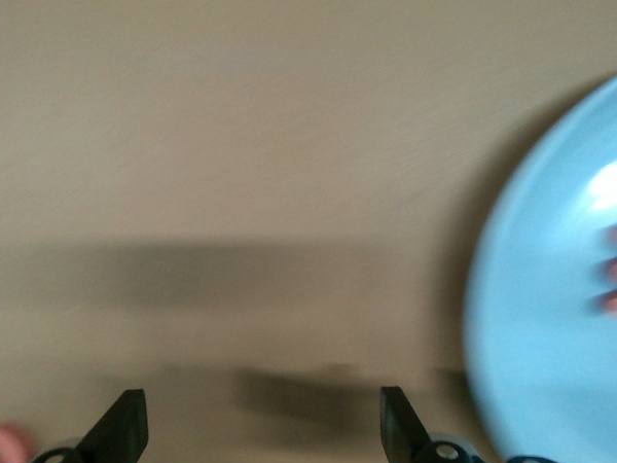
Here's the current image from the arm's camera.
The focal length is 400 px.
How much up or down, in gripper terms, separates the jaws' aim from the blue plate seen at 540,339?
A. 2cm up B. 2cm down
A
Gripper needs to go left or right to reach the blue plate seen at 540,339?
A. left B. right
B
